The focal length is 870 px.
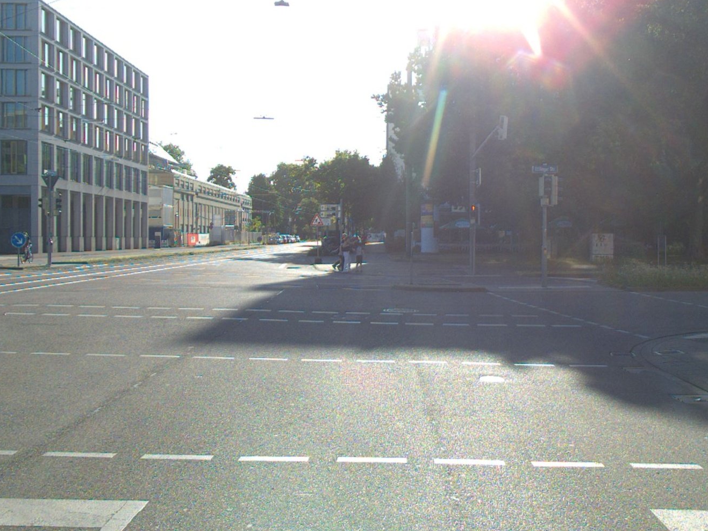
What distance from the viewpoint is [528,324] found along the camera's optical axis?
16178 mm

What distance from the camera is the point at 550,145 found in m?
42.1

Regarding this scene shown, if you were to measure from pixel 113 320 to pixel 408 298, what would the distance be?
8148 millimetres

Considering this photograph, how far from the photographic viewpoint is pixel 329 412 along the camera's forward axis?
26.2 ft

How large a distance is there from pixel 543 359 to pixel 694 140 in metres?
34.8

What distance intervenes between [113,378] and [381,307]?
10.2 meters

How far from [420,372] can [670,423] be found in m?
3.44

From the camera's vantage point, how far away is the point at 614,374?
1047cm

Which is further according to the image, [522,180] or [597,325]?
[522,180]

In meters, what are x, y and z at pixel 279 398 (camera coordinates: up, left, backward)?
(-1.24, 0.72, -8.62)

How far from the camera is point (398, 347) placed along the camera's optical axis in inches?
497

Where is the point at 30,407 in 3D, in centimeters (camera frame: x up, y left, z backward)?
(-122, 293, -812)

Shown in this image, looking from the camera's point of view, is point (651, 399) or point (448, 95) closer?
point (651, 399)

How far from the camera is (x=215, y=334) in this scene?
14022 mm

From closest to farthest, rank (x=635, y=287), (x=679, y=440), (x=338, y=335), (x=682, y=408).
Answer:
(x=679, y=440)
(x=682, y=408)
(x=338, y=335)
(x=635, y=287)

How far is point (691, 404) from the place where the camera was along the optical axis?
854cm

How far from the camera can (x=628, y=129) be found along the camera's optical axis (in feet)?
134

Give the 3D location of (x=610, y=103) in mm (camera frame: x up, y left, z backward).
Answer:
(7524, -12561, -41604)

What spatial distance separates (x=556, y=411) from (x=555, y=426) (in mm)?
787

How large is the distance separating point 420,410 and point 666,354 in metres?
5.33

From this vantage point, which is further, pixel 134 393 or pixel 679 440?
pixel 134 393

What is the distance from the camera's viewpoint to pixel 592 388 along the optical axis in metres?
9.39

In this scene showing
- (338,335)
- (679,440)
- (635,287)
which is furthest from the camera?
(635,287)
